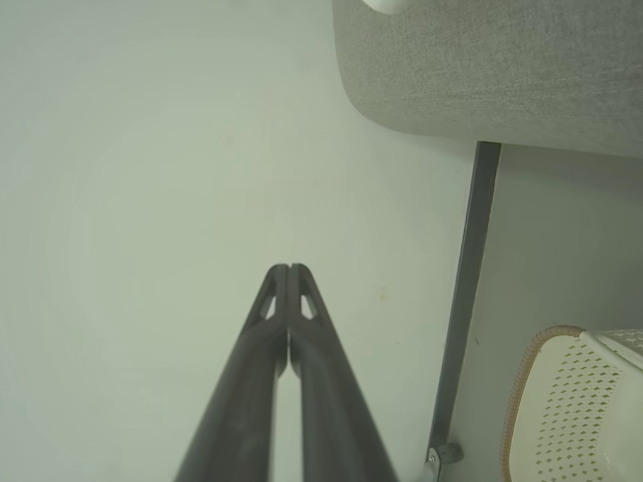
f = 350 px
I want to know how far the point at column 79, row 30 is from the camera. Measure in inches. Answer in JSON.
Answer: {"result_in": 17.5}
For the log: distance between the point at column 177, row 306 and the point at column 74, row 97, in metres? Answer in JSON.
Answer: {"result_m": 0.360}
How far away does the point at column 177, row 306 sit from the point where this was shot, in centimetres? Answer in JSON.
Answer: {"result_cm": 61.5}
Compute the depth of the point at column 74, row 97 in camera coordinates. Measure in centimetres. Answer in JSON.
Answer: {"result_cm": 47.0}
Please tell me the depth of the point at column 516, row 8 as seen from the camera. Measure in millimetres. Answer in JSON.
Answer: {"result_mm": 163}
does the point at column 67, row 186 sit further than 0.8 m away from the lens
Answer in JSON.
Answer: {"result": false}
